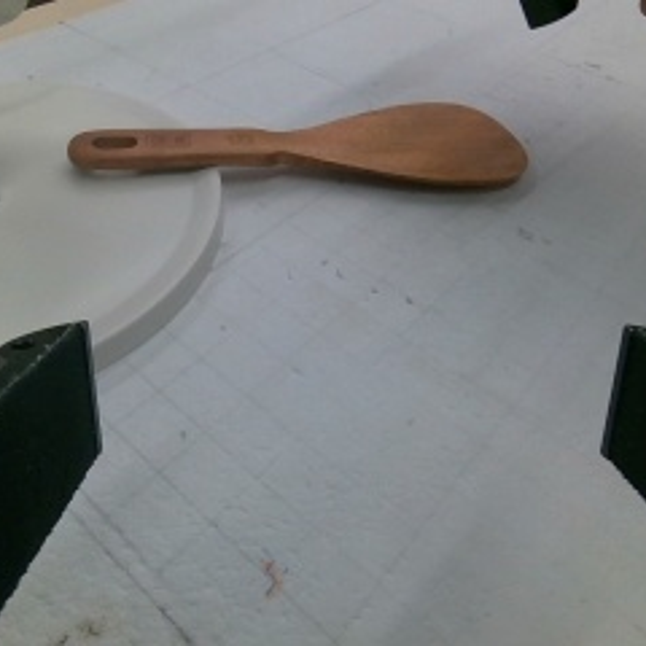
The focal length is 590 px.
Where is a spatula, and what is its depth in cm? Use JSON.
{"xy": [437, 144], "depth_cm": 29.7}
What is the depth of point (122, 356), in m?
0.208
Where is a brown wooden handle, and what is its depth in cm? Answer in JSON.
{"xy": [100, 149], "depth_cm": 26.1}
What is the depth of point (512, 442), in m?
0.193
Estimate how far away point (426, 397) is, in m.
0.204
